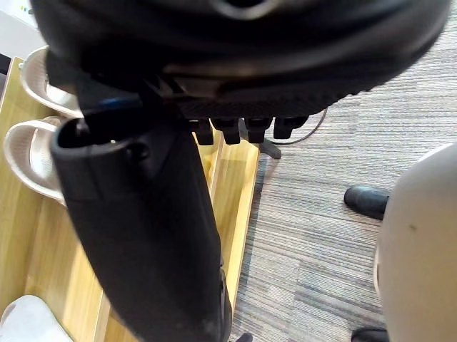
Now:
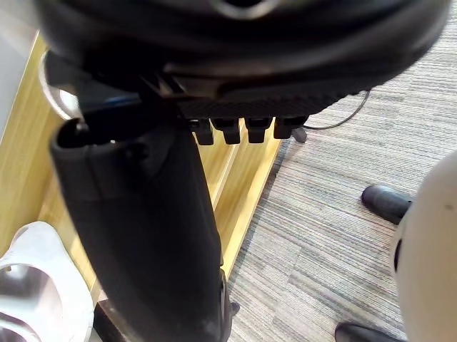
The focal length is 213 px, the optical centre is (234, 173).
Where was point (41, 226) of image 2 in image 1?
[28, 300]
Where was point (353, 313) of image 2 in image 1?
[364, 318]
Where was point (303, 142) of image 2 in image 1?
[278, 157]
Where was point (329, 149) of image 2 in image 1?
[304, 161]
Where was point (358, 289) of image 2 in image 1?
[363, 292]
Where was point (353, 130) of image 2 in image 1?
[322, 139]
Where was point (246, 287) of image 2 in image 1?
[255, 314]
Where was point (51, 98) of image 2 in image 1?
[21, 173]
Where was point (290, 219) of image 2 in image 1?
[283, 234]
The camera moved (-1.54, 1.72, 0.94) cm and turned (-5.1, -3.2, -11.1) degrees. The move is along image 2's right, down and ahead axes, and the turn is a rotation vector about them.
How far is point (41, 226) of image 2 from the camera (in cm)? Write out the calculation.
In image 1: (28, 300)
Lens distortion: too large to triangulate
Depth by eye ≈ 31.4 cm
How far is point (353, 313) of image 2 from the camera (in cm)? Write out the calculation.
In image 1: (364, 318)
Lens distortion: small
Without the rotation = (364, 318) rotated by (5.1, 3.2, 11.1) degrees = (344, 318)
Shift in x = 344 − 353 = -9 px, too small to triangulate
Depth by eye ≈ 48.0 cm
